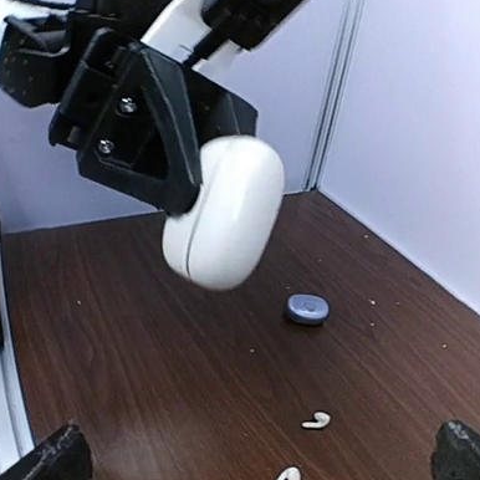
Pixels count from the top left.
Does the end effector have to travel left to line up with the white charging case seen at (213,244)? Write 1 for yes and 0 for no. Answer: 1
Tell the distance of the fingers tips to the white earbud seen at (290,474). Answer: 34.8 centimeters.
How far must the end effector move forward until its tips are level with the white charging case seen at (213,244)? Answer: 5.5 centimeters.
Up or down in the image to point at the white charging case seen at (213,244)? Answer: Up.
